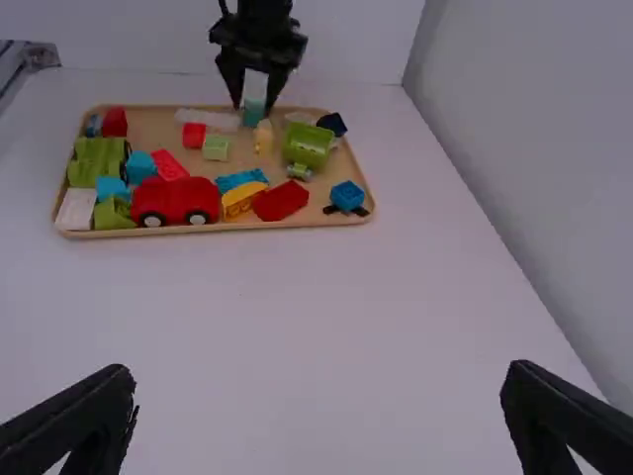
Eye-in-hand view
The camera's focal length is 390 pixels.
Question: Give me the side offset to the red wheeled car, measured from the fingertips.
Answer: 147 mm to the left, more or less.

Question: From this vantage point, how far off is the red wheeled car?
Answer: Roughly 435 mm from the viewpoint.

